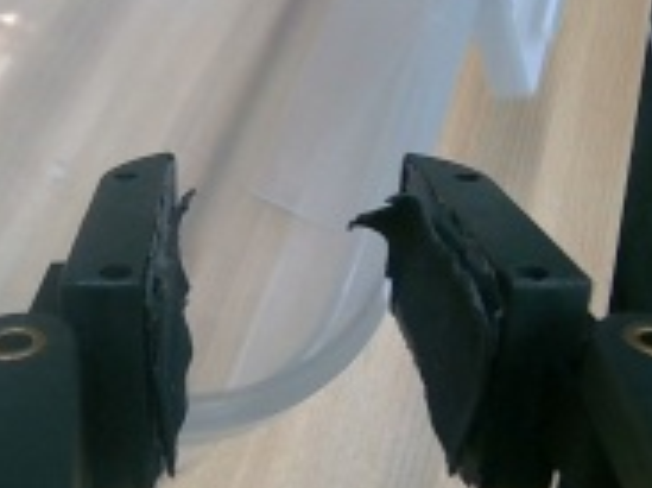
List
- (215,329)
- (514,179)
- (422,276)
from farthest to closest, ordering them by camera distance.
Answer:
(514,179) > (215,329) > (422,276)

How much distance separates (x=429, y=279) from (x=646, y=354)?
0.094 ft

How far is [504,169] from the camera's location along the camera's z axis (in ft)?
0.864

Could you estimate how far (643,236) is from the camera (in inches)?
13.91

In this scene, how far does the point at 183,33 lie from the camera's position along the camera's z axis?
24.7 centimetres

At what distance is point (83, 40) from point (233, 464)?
0.136 m

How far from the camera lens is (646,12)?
316 mm

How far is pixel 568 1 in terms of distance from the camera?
0.306 meters

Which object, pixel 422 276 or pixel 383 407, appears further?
pixel 383 407

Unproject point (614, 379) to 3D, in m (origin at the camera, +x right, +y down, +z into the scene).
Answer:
(0.026, 0.012, 0.073)

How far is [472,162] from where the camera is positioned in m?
0.260

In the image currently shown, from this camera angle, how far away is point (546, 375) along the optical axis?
8.4 centimetres

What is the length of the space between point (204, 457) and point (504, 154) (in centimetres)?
14.1

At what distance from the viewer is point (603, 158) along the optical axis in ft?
0.911

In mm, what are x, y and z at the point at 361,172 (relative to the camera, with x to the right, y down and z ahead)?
(10, -22, 246)

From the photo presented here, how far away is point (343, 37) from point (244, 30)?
0.115ft

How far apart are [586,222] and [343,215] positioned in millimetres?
83

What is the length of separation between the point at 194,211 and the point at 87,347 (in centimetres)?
14.8

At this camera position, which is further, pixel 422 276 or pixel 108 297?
pixel 422 276

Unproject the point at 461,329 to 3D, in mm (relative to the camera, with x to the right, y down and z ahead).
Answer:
(15, 9, 89)

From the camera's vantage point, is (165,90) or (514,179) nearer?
(165,90)

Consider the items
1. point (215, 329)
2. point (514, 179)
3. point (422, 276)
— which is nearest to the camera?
point (422, 276)

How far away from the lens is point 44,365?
69 mm
